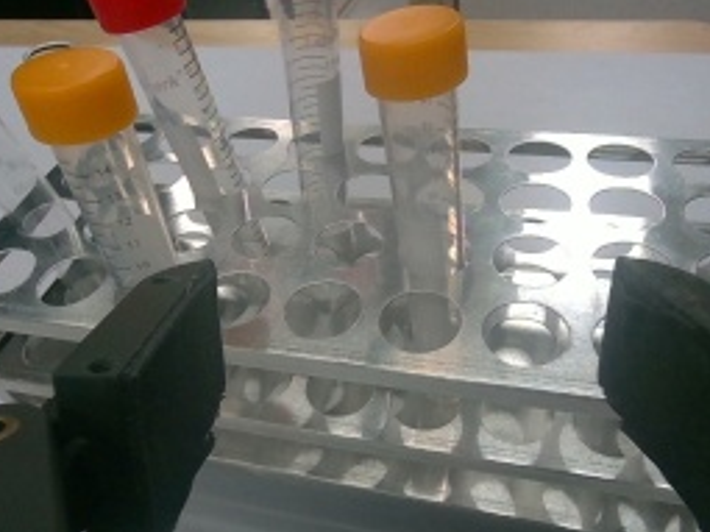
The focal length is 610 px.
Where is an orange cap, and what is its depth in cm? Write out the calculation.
Location: (413, 48)
Endpoints: (360, 52), (466, 52)
Size in pixels = 466 - 360 = 106 px
Actual size ≈ 2.0 cm
Depth = focal length · actual size / size in pixels = 610 · 2.0 / 106 = 11.5 cm
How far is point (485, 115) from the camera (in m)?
0.339
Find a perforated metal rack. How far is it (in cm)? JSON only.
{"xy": [471, 424], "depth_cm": 14.3}
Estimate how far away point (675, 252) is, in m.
0.144
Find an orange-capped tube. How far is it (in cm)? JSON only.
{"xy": [68, 82], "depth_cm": 11.0}
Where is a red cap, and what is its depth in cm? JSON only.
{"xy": [143, 6], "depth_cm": 14.0}
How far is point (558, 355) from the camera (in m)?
0.131
